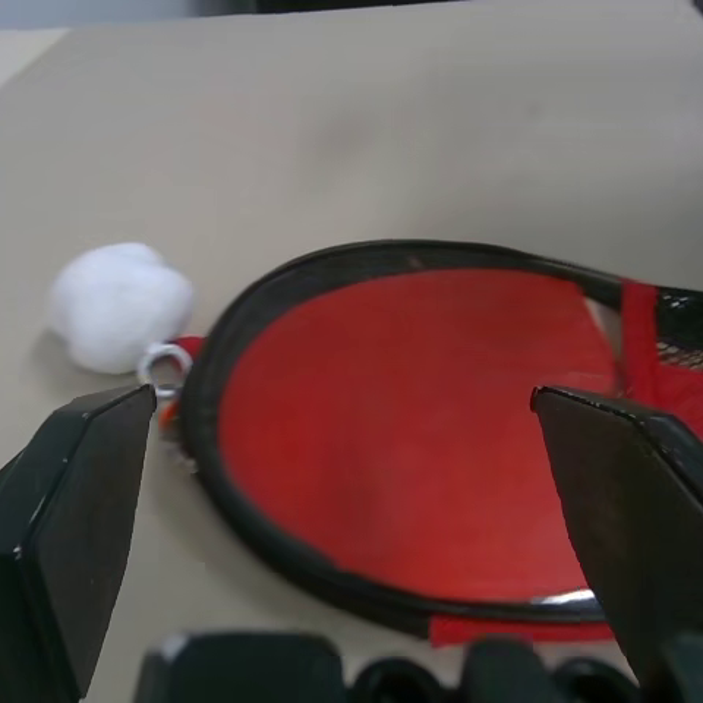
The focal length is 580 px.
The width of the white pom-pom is 2.2 inches.
